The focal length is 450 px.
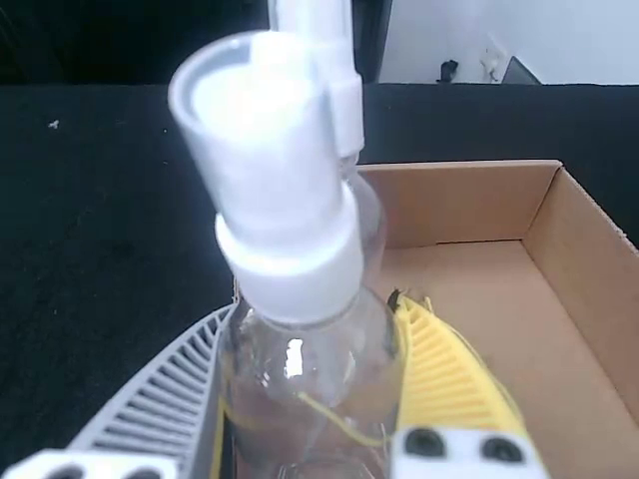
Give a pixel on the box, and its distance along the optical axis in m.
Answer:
(479, 259), 0.248 m

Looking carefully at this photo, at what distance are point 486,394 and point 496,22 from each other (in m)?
1.395

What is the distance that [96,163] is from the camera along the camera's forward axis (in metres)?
0.303

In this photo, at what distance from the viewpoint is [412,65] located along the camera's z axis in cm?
157.9

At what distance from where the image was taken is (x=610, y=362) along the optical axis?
199 millimetres

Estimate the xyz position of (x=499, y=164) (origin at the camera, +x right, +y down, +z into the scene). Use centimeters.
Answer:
(9.1, -3.3, 21.5)

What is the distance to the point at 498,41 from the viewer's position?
4.071 ft

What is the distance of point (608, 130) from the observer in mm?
362

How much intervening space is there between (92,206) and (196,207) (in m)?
0.061

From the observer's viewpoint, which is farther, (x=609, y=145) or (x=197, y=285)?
(x=609, y=145)

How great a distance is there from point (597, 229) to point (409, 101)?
21.4 centimetres

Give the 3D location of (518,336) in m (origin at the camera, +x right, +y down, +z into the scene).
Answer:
(0.099, 0.048, 0.215)

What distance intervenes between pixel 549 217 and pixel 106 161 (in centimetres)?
27.1

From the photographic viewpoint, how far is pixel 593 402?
0.193m

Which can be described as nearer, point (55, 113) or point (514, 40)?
point (55, 113)

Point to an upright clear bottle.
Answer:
(300, 368)

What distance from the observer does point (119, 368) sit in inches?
7.88

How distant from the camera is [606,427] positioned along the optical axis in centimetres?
18.5

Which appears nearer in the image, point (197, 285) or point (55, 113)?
point (197, 285)
